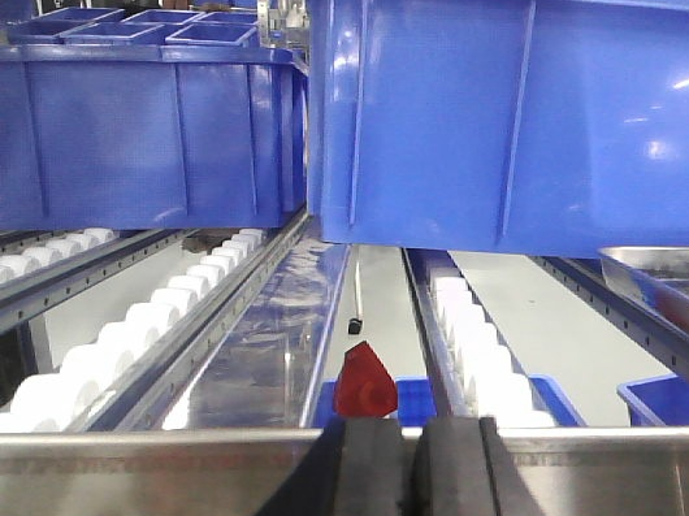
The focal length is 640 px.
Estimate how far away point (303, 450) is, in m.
0.15
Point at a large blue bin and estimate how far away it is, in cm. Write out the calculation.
Pixel: (148, 137)
Opposite edges: (152, 46), (152, 226)
Size in pixels = 226 - 46 = 180 px
True size: about 16.5 cm
Distance from the camera = focal length * true size / size in pixels = 640 * 16.5 / 180 = 58.7 cm
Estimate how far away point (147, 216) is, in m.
0.61
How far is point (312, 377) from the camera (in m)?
0.26
